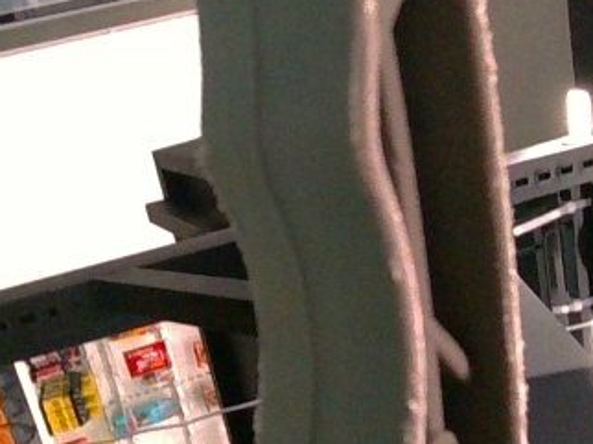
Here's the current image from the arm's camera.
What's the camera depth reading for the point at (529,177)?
72.5 cm

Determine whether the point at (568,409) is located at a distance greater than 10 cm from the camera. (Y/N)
Y

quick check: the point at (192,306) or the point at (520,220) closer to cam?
The point at (192,306)

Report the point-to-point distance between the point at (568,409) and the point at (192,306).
35.6 cm

